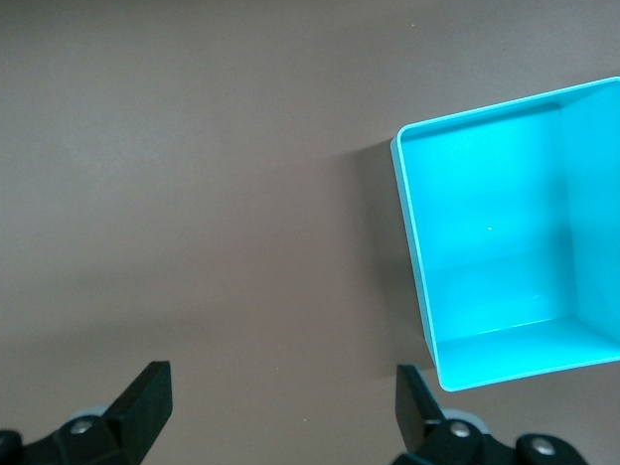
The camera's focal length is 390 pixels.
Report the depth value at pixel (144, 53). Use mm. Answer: 487 mm
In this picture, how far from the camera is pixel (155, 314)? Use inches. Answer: 21.9 in
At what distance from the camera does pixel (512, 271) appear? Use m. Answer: 0.532 m
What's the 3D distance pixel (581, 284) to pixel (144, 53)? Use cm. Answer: 66.0 cm
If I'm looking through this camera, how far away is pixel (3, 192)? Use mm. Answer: 528 mm
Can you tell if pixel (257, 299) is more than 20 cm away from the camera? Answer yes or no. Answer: yes
